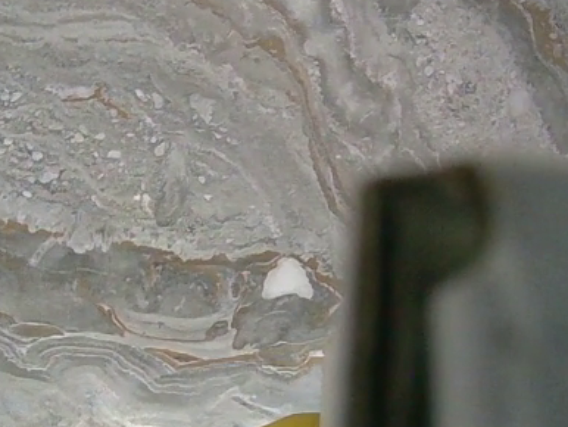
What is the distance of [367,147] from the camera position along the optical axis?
9.12 inches

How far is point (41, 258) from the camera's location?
8.06 inches

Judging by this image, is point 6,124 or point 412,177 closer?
point 6,124

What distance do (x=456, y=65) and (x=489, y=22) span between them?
2.3 cm

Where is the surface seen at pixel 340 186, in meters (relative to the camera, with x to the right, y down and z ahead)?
(0.023, -0.011, 0.232)

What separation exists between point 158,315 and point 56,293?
0.037 metres

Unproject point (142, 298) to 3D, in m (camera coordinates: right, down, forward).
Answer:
(-0.053, 0.032, 0.218)

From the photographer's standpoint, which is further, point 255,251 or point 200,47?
point 255,251

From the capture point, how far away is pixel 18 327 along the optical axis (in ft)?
0.681

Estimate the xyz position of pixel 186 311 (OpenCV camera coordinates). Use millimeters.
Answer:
(-37, 38, 224)

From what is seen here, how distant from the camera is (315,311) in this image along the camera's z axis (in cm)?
24.1

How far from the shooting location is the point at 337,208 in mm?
234

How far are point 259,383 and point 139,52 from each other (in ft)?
0.452

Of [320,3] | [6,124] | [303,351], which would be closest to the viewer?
[6,124]

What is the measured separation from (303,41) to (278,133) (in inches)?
1.37

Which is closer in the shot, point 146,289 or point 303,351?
point 146,289

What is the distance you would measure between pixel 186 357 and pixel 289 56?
0.122 meters

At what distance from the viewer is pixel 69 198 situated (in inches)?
8.00

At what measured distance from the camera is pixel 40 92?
7.62 inches

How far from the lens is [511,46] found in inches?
9.48

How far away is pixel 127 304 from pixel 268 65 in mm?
102

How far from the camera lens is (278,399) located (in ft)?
0.803

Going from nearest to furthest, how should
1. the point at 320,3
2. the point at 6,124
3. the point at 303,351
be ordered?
the point at 6,124 < the point at 320,3 < the point at 303,351
